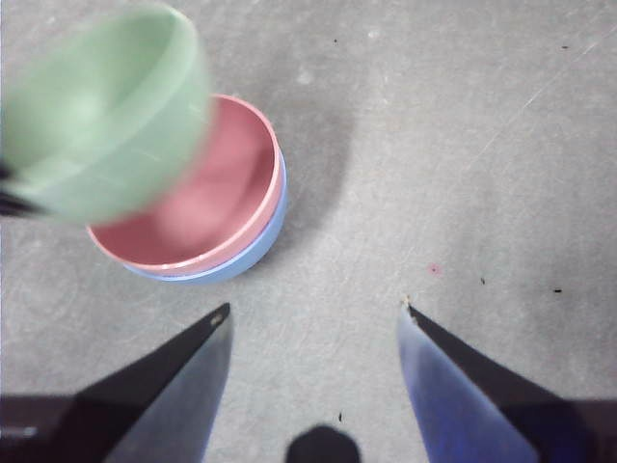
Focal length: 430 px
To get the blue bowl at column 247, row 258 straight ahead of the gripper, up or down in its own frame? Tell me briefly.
It's down in the gripper's frame.
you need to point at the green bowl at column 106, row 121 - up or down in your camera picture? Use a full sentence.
Head up to aim at the green bowl at column 106, row 121.
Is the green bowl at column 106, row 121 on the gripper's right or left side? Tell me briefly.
Confirmed: left.
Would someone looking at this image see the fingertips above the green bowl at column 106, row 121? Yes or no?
No.
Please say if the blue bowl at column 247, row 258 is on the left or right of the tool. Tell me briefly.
Confirmed: left.
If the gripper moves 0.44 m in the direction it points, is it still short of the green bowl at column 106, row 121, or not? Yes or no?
no
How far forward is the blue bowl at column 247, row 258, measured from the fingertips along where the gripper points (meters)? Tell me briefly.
Something like 0.150 m.
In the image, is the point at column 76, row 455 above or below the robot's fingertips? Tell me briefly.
The point at column 76, row 455 appears below the robot's fingertips in the image.
